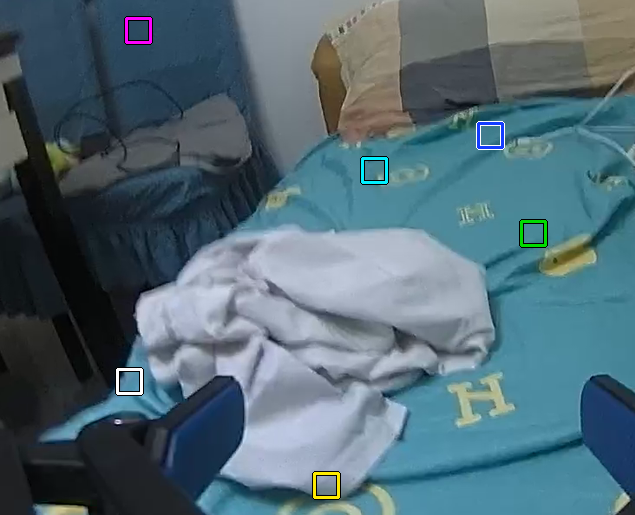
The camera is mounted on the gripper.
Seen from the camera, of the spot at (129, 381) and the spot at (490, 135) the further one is the spot at (490, 135).
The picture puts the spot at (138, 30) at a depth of 147 cm.
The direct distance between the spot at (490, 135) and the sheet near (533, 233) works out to 33 cm.
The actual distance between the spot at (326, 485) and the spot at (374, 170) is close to 63 cm.
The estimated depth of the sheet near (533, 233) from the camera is 64 cm.
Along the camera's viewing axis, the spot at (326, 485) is 38 cm out.
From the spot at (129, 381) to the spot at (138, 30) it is 112 cm.
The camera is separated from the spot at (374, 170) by 94 cm.
